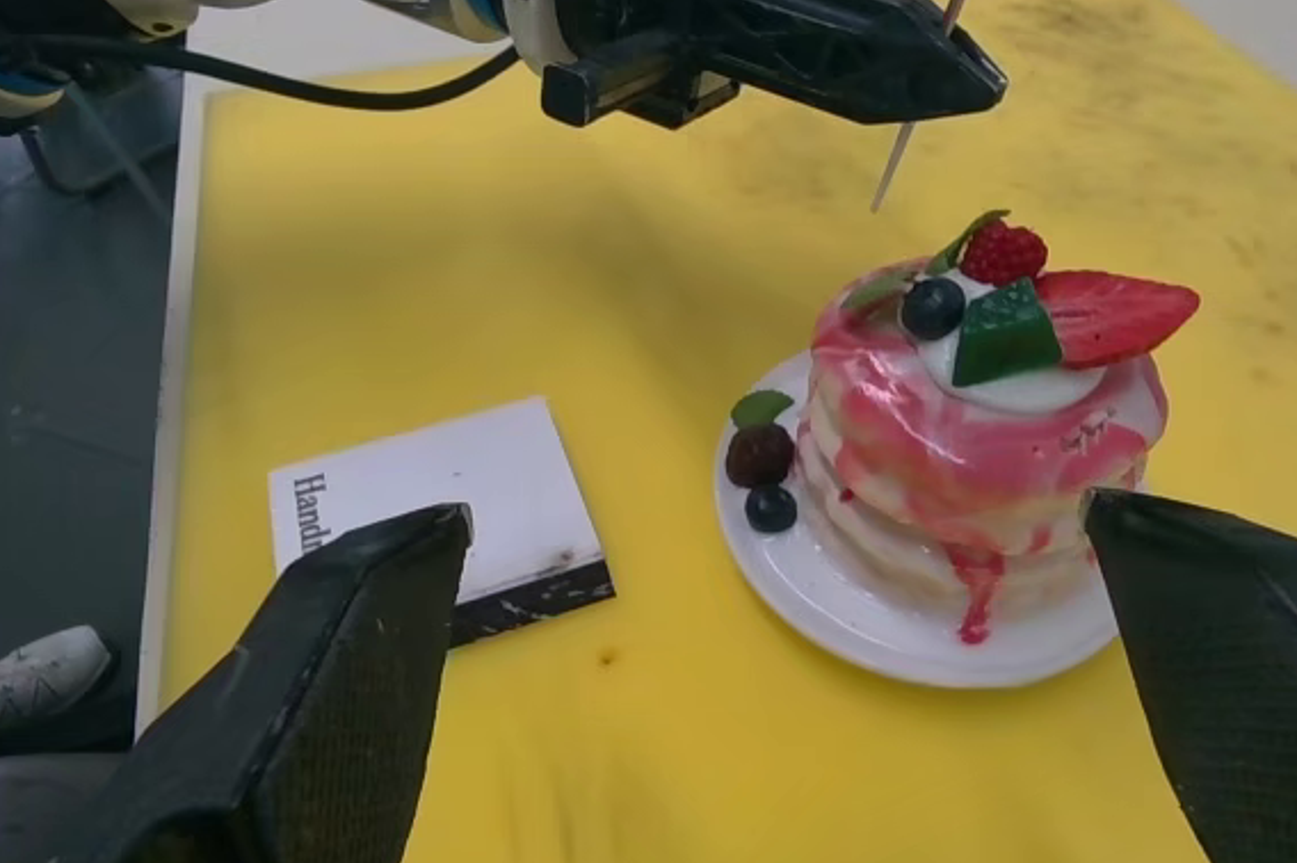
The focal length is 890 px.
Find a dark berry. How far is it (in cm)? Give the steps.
Pixel: (930, 316)
Opposite edges: (903, 309), (964, 309)
Size in pixels = 964 - 903 = 61 px
Real size ≈ 1.4 cm
Distance from the camera = focal length * real size / size in pixels = 890 * 1.4 / 61 = 20.4 cm
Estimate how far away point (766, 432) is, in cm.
25.3
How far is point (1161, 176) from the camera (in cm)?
38.1
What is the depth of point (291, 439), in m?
0.280
